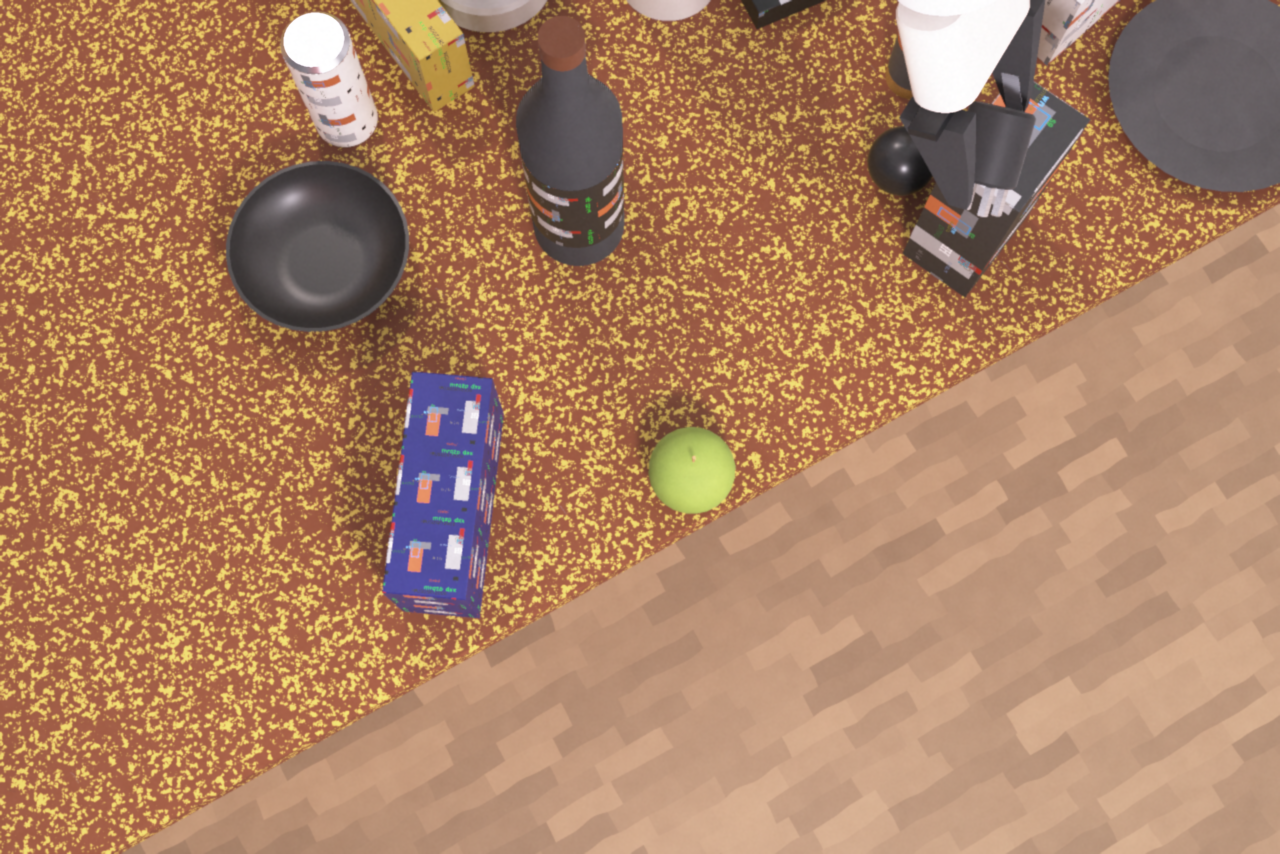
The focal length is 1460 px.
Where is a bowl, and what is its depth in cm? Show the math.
Position in the image: (317, 246)
Edge pixels: (226, 246), (408, 246)
Size in pixels = 408 − 226 = 182 px
Actual size ≈ 14.6 cm
Distance = focal length × actual size ÷ size in pixels = 1460 × 14.6 ÷ 182 = 117.1 cm
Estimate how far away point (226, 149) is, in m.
1.231
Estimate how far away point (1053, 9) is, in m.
1.191
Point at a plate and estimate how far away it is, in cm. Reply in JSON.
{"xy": [1203, 90], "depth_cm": 124.4}
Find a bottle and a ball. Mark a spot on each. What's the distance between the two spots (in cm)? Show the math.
Bottle: at (572, 151), depth ≈ 101.2 cm
Ball: at (897, 163), depth ≈ 117.3 cm
Gap across the image ≈ 25.5 cm
Depth gap = 117.3 − 101.2 = 16.1 cm
Distance = √(gap across the image² + depth gap²) = √(25.5² + 16.1²) = 30.2 cm
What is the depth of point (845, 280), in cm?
120.2
